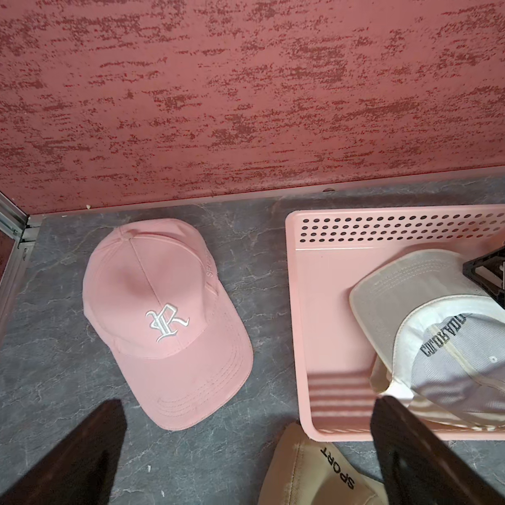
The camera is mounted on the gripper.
### The white cap near column 454, row 348 is not as close as the pink cap near column 160, row 311 to which side edge of the photo, left or right?
left

### Viewed from the camera, which direction does the pink cap near column 160, row 311 move if it trades places with the white cap near column 454, row 348: left or right?
right

